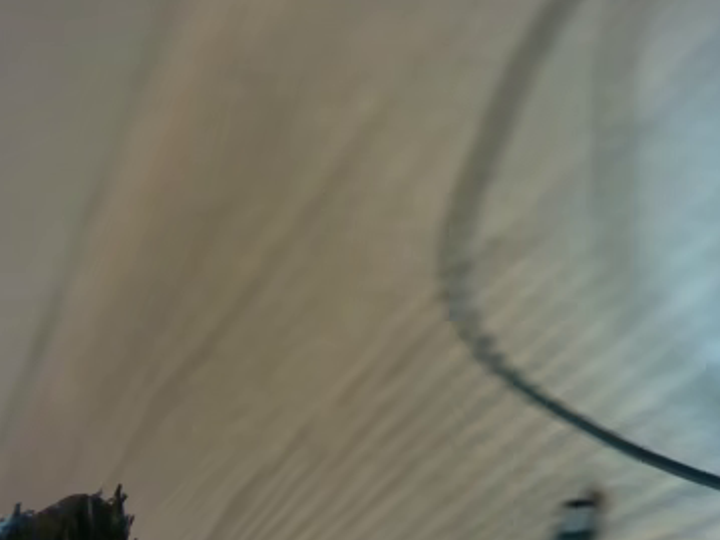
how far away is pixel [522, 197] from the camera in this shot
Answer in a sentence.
The range from the camera to pixel [522, 197] is 251 mm.

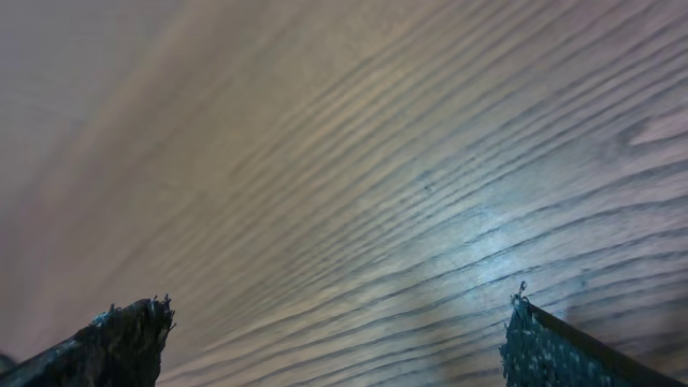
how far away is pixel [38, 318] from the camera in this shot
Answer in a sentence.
The range from the camera to pixel [38, 318] is 410 mm.

